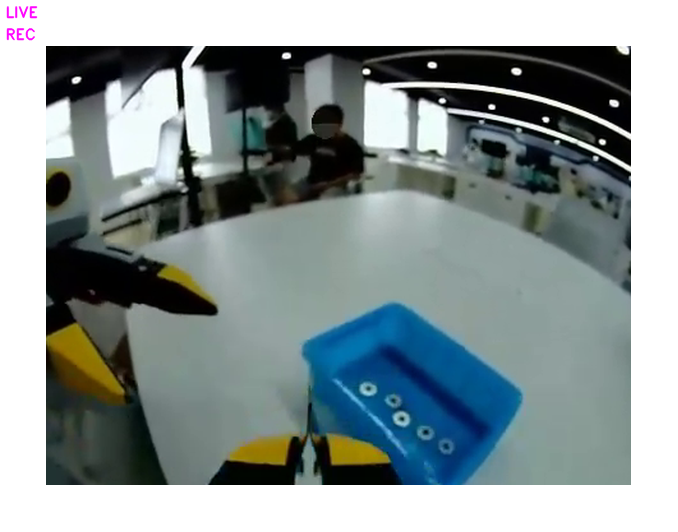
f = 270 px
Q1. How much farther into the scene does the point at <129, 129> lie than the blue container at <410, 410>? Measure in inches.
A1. 91.1

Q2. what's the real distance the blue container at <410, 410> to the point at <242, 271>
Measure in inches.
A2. 13.7

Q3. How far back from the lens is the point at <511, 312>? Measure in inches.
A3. 14.9

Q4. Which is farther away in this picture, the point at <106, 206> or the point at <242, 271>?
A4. point at <106, 206>

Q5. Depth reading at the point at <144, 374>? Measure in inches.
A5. 8.9

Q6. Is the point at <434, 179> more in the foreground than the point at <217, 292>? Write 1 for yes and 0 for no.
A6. 0

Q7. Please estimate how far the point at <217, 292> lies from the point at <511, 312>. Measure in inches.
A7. 18.7

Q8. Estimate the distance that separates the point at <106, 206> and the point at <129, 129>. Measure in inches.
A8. 129.6

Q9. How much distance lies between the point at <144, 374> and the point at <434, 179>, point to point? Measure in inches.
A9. 130.7

